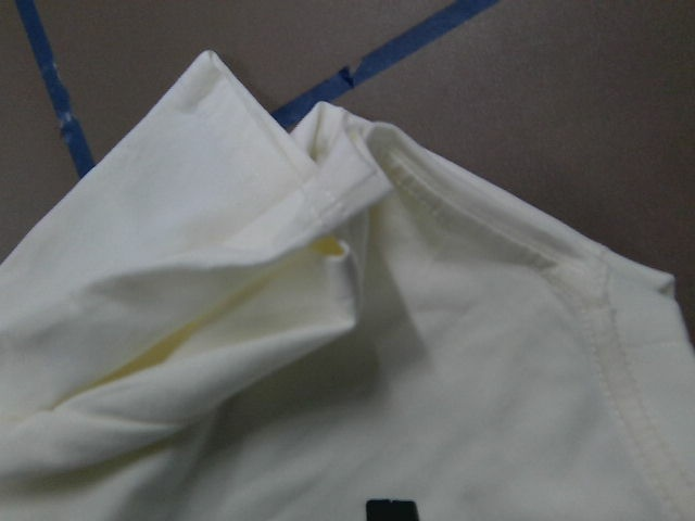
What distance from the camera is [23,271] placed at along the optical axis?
0.776 feet

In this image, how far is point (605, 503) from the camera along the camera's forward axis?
16.2 cm

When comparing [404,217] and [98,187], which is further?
[98,187]

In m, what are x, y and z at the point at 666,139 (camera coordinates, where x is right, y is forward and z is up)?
(0.113, 0.178, 0.042)

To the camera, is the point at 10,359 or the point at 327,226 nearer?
the point at 327,226

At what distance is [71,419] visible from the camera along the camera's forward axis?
19.3 centimetres

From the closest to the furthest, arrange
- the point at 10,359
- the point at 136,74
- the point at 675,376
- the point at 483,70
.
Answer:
the point at 675,376 → the point at 483,70 → the point at 10,359 → the point at 136,74

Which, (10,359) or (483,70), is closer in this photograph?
(483,70)

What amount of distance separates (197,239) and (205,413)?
72 millimetres

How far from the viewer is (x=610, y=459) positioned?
0.164 m

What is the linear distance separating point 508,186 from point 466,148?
0.022m

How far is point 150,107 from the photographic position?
0.236 metres

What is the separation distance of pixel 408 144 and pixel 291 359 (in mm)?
91

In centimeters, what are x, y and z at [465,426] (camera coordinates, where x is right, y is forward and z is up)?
(4.1, 17.6, -5.9)

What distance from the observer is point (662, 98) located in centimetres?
18.0

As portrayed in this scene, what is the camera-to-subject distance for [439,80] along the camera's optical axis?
202 millimetres

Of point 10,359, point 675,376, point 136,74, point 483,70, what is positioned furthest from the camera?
point 136,74

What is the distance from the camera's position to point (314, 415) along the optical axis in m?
0.189

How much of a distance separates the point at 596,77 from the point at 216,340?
0.578ft

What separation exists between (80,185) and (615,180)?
0.228m

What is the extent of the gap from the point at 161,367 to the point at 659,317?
0.177 meters

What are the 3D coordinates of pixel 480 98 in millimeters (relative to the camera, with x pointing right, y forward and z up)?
(52, 197, 63)

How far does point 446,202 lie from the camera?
0.188 metres
